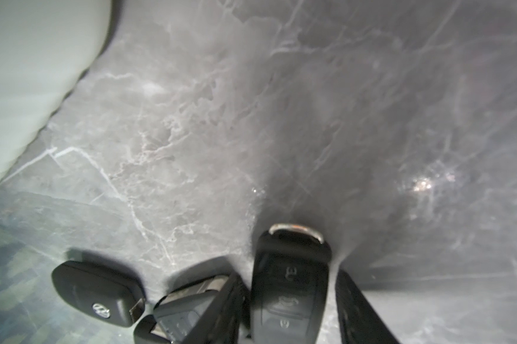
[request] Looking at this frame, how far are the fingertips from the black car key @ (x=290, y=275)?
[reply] about 2.0 cm
